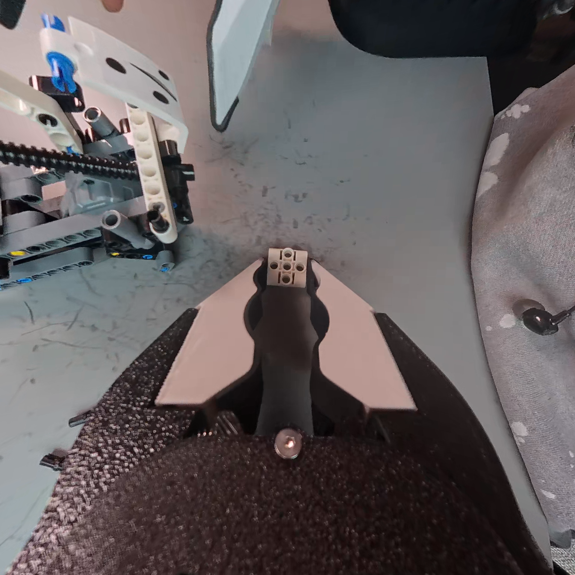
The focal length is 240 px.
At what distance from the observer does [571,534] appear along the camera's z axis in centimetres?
13.2

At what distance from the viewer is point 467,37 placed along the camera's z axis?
0.645 ft

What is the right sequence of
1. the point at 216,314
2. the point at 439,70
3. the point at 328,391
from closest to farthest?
the point at 328,391
the point at 216,314
the point at 439,70

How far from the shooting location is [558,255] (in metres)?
0.13

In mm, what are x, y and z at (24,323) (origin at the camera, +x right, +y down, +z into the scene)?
(-147, 20, 135)

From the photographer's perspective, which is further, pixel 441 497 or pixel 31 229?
pixel 31 229

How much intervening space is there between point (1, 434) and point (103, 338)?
0.06 m

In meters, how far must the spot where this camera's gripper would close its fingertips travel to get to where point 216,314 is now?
0.07

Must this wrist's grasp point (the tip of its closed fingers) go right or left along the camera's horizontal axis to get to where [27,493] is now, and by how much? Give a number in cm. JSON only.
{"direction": "left", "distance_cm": 12.9}

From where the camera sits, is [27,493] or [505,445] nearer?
[27,493]

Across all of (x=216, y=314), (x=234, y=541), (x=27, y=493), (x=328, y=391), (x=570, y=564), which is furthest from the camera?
(x=570, y=564)

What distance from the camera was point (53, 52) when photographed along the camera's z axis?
69 mm

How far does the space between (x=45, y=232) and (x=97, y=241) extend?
0.02 metres

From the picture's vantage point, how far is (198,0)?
0.19 metres

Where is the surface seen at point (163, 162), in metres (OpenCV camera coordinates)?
(-0.054, -0.054, 0.105)

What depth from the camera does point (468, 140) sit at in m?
0.19

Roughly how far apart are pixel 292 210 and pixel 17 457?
20.1 cm

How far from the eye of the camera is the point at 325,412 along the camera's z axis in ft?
0.25

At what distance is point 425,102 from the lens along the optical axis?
0.19 metres

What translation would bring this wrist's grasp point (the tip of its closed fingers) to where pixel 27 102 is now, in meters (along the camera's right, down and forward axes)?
(-0.085, -0.046, -0.074)

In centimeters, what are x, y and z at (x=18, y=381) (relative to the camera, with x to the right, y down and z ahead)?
(-14.4, 5.0, 12.9)

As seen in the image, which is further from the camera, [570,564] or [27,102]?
[570,564]

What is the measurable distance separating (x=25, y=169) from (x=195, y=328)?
0.348 feet

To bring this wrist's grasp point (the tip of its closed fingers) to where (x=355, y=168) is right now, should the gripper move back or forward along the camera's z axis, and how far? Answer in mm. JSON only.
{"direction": "forward", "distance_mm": 23}

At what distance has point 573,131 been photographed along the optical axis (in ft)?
0.43

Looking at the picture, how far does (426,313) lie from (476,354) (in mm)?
40
